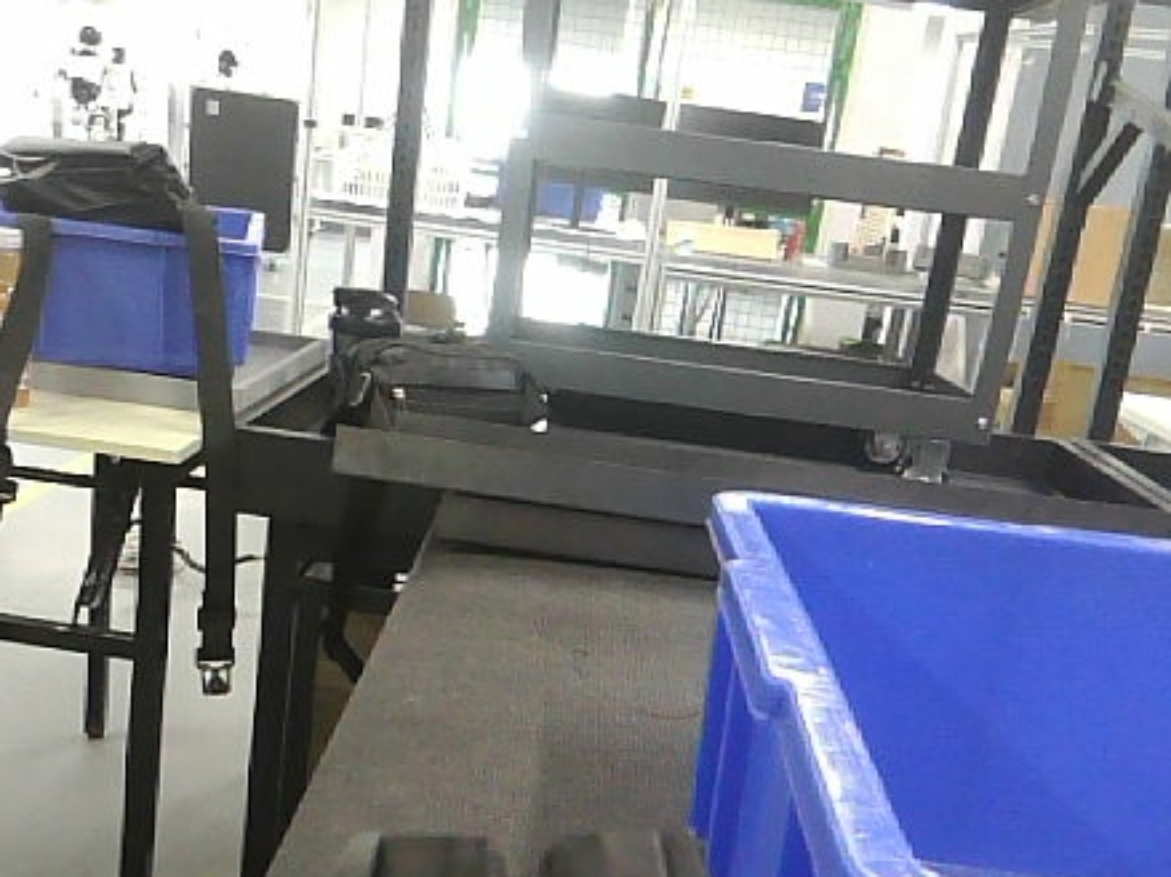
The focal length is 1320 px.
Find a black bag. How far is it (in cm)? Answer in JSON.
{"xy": [113, 182], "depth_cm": 144.9}
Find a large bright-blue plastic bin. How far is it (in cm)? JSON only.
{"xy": [1044, 782], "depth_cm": 59.3}
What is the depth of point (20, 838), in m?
2.106
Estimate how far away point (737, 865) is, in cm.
53.2
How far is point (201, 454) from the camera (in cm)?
151.0
